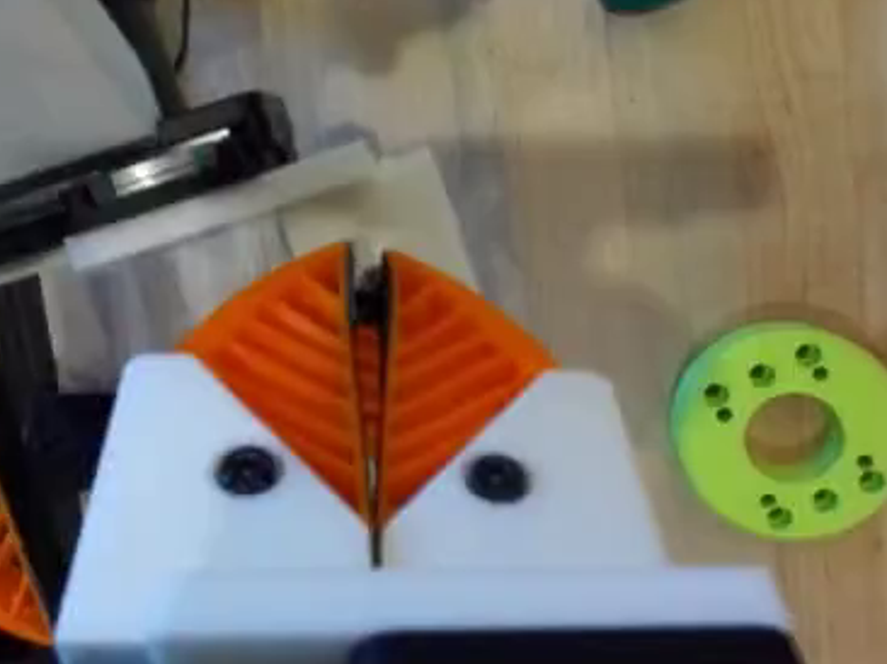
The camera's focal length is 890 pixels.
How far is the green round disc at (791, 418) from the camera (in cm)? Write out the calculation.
Physical size ≈ 8.9 cm
Edges: (791, 323), (791, 539)
Size in pixels = 539 − 323 = 216 px
Distance from the camera = focal length × physical size ÷ size in pixels = 890 × 8.9 ÷ 216 = 36.7 cm
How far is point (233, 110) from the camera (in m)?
0.192
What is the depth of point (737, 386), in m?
0.354
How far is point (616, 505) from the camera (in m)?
0.132
